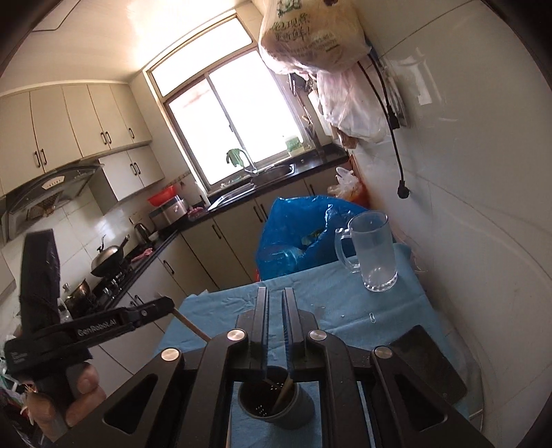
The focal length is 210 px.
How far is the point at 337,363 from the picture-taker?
0.062m

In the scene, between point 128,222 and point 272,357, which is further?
point 128,222

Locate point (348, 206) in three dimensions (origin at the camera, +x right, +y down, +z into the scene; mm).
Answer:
(271, -115, 713)

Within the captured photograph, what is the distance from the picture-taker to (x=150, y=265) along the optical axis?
128.0 centimetres

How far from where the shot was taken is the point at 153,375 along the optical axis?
0.173 feet

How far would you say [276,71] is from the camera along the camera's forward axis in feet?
1.451

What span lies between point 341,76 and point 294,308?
59.8 centimetres

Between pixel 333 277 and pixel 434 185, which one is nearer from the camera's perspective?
pixel 434 185

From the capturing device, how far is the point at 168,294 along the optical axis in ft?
4.435

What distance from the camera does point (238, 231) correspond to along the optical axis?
161.0 cm

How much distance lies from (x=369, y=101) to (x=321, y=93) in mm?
133

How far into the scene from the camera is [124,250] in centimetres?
159.9

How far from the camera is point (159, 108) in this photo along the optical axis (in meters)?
1.656

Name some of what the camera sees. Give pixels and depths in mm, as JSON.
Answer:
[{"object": "flat dark slab", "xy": [428, 361], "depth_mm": 211}, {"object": "dark round perforated utensil holder", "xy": [276, 403], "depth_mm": 220}]

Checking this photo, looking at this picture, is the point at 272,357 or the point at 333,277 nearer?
the point at 272,357

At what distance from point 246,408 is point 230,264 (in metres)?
1.602

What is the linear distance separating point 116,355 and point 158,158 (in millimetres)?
1913

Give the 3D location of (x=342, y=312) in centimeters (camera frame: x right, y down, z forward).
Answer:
(14.2, 15.0, 39.4)
